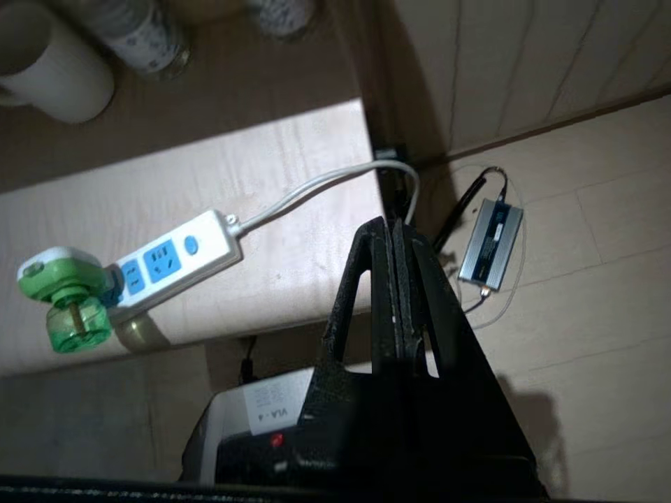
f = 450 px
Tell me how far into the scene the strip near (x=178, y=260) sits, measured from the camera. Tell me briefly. The strip near (x=178, y=260) sits 18.0 inches from the camera.
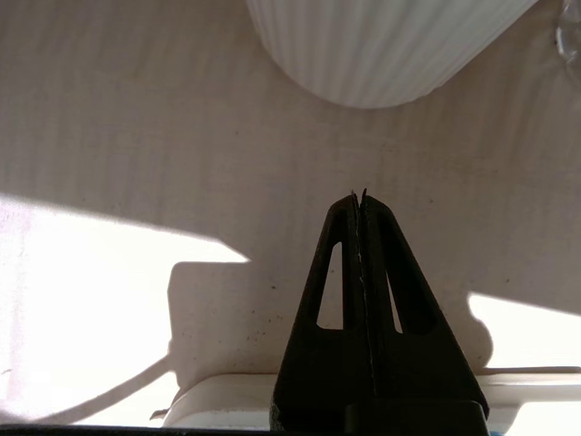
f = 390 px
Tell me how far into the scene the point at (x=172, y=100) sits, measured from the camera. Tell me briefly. The point at (x=172, y=100) sits 6.8 inches from the camera.
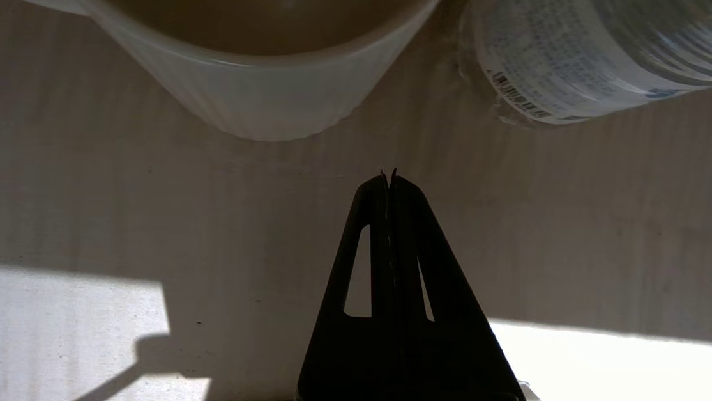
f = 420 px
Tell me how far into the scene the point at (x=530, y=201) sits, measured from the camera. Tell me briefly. The point at (x=530, y=201) sits 8.4 inches from the camera.
